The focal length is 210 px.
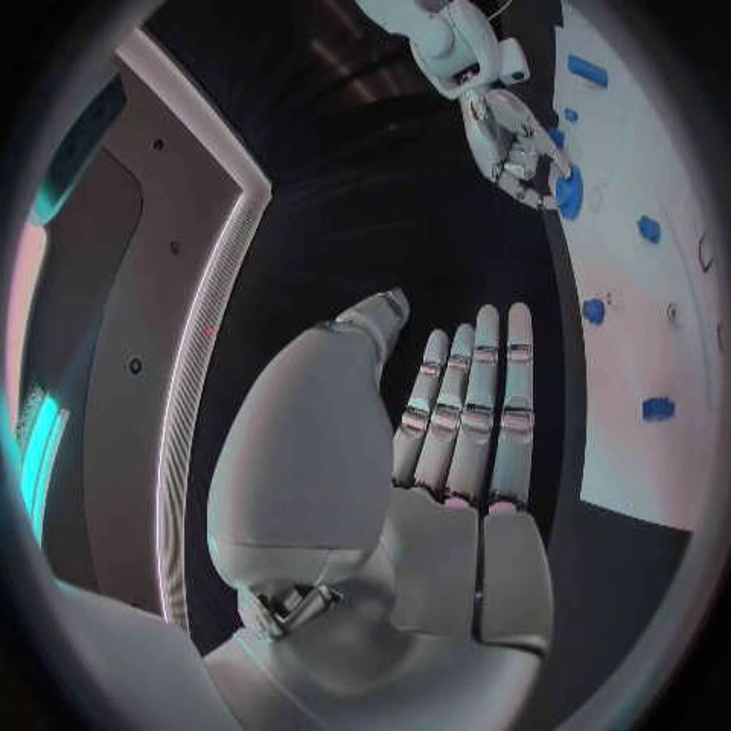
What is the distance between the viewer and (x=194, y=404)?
2.527ft

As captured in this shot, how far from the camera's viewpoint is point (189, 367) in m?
0.778
